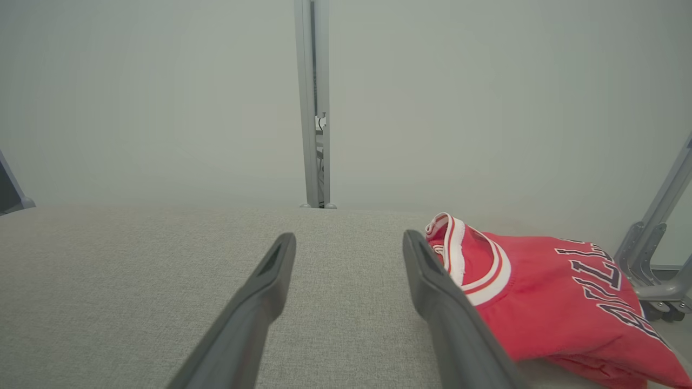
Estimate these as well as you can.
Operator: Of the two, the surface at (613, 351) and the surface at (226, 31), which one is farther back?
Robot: the surface at (226, 31)
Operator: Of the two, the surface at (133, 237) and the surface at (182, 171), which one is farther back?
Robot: the surface at (182, 171)
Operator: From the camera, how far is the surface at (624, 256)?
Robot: 0.795m
